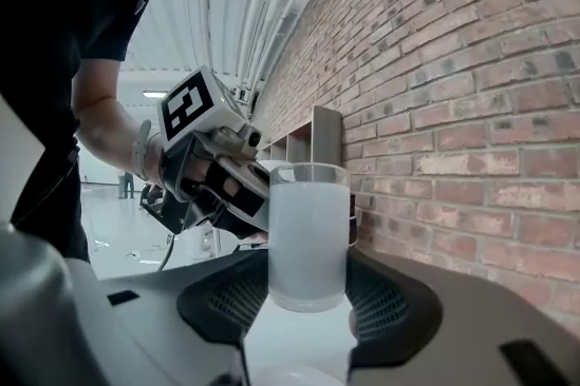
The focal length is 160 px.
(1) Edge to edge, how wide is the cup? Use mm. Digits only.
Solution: 48
